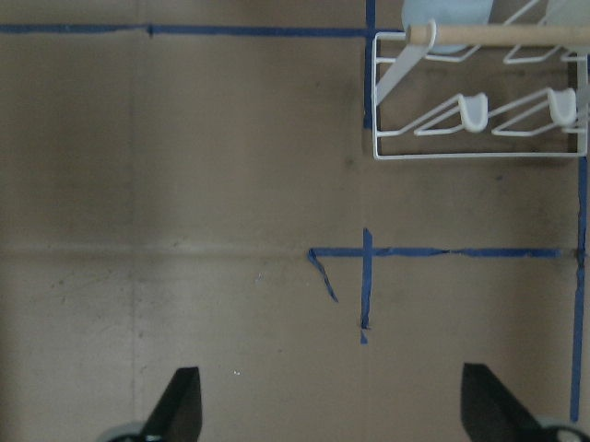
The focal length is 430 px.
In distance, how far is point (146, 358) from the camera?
47.3cm

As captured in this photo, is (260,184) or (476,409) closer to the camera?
(476,409)

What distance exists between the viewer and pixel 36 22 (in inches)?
17.60

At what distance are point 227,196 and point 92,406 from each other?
0.28m

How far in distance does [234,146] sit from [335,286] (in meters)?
0.19

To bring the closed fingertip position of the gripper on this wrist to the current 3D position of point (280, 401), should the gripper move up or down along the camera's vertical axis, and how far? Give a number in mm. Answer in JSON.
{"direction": "down", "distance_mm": 147}

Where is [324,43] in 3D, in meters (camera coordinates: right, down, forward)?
(0.029, -0.192, 0.464)

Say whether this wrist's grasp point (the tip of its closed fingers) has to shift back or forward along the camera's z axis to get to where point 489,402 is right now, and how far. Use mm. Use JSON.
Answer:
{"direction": "back", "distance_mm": 37}

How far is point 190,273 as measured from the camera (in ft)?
1.54

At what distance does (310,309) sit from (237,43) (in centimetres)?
30.1

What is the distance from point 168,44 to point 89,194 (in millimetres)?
181

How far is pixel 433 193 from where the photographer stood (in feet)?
1.57

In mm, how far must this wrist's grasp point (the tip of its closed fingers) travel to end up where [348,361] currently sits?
344

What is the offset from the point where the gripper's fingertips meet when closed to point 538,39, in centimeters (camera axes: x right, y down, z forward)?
(17.6, -19.9, 17.1)

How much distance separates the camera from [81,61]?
0.45 meters

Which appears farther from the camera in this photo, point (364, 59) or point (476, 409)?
point (364, 59)

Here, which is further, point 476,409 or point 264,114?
point 264,114

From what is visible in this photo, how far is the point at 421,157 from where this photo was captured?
0.47 metres

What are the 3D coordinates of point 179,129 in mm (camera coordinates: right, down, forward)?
(-126, -99, 461)

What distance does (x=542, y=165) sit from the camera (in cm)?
48.4

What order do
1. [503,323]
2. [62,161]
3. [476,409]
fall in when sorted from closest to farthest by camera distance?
[476,409], [62,161], [503,323]

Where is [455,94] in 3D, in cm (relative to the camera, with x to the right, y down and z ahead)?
(17.5, -14.0, 47.2)

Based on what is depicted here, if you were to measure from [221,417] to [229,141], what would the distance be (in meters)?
0.31

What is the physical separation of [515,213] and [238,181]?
0.31 m

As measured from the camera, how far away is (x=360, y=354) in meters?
0.48

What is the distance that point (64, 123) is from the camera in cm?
45.4

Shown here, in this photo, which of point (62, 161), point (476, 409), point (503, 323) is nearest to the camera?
point (476, 409)
